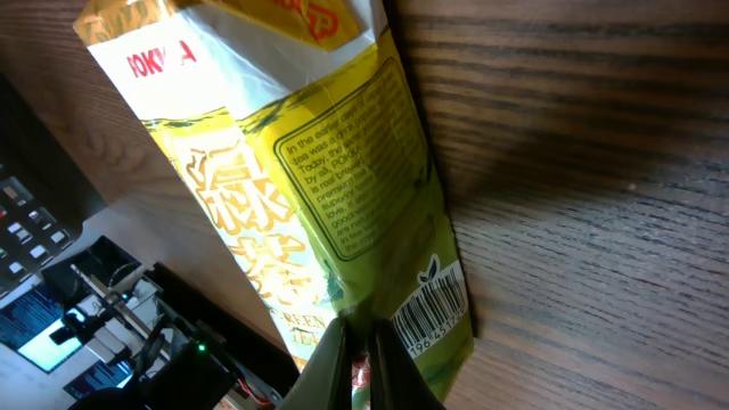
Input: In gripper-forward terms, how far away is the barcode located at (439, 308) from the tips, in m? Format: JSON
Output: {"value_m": 0.014}
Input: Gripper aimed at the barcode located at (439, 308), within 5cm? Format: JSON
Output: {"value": true}
